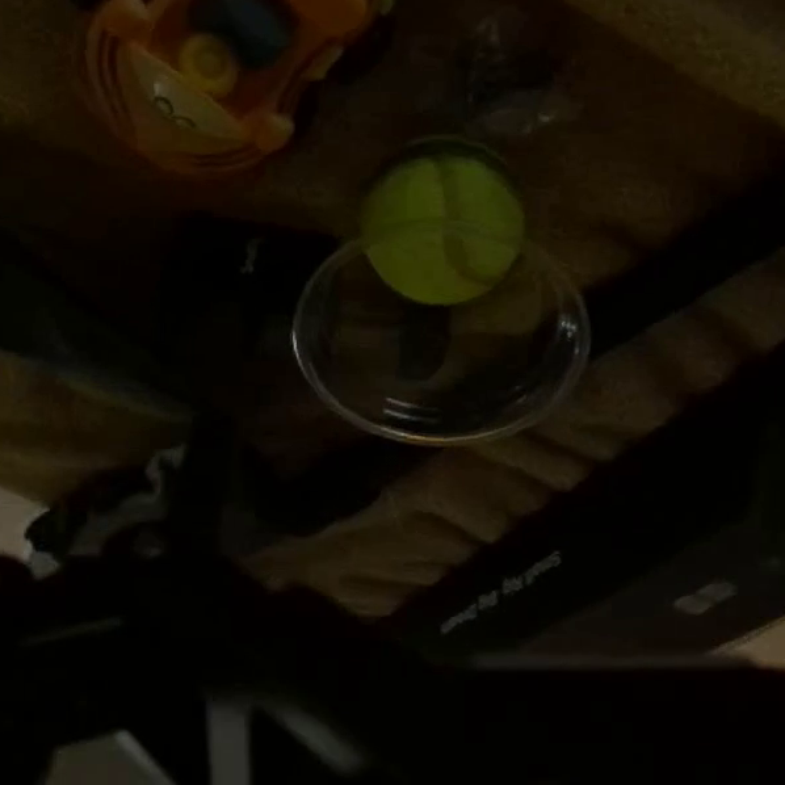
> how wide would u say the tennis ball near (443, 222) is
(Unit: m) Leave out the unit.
0.060
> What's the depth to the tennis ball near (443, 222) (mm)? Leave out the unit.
349
